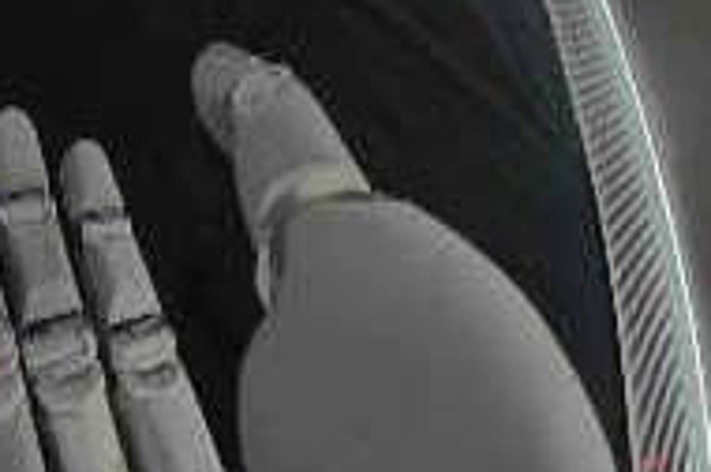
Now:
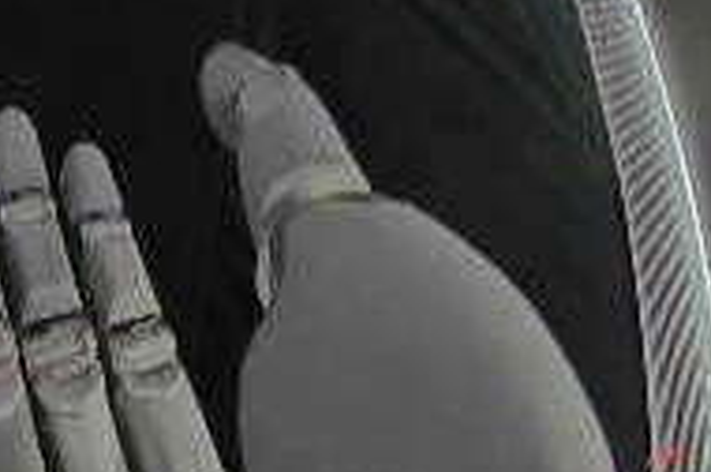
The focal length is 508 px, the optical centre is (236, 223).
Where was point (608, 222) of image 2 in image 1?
[583, 234]
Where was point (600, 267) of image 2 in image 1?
[577, 278]
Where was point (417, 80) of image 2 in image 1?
[387, 99]
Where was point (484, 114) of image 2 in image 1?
[456, 131]
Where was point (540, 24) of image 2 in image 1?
[513, 38]
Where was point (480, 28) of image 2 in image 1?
[452, 44]
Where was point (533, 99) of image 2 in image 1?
[505, 114]
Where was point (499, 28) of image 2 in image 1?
[471, 44]
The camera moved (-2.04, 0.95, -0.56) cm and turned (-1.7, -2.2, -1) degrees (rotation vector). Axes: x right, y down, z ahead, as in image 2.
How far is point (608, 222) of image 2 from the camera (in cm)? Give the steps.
In image 1: (583, 234)
Lens distortion: too large to triangulate
Estimated depth ≈ 134.7 cm
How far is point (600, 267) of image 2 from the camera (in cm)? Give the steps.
In image 1: (577, 278)
Lens distortion: too large to triangulate
Estimated depth ≈ 125.2 cm
